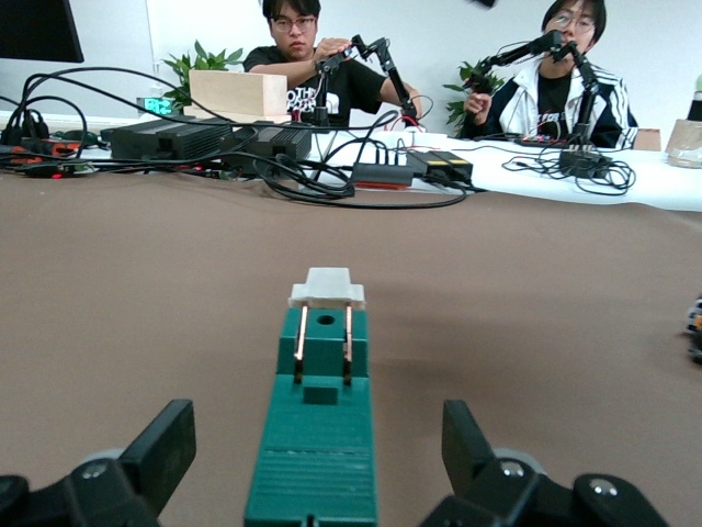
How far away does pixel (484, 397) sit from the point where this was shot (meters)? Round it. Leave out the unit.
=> 0.23
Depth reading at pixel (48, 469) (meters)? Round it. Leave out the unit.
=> 0.18
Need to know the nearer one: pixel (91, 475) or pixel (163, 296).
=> pixel (91, 475)
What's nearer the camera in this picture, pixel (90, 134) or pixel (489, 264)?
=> pixel (489, 264)
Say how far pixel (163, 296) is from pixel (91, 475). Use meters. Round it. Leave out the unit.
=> 0.22
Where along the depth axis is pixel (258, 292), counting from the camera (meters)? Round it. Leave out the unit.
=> 0.33
